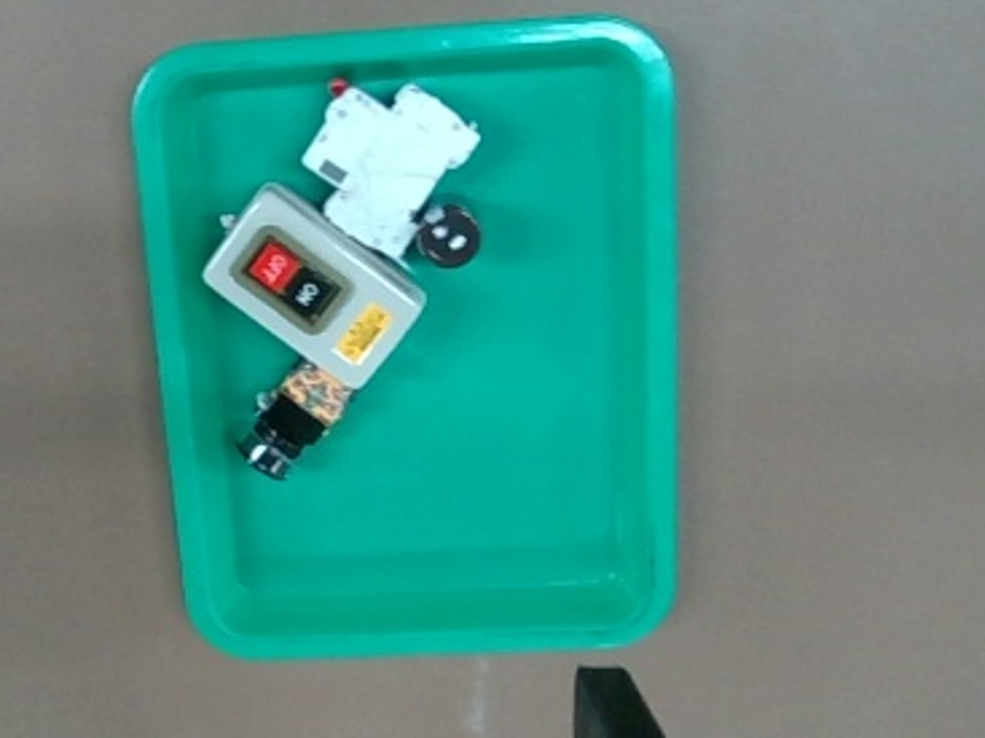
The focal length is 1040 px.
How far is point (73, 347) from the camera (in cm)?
56.7
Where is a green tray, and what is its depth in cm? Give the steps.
Position in the image: (546, 530)
Endpoints: (397, 28), (436, 649)
Size in the image = √((436 − 397)² + (649 − 28)²) = 622 px
Real size ≈ 33.1 cm
Depth = focal length × real size / size in the image = 1040 × 33.1 / 622 = 55.3 cm
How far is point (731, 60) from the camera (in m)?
0.515
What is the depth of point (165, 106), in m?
0.510
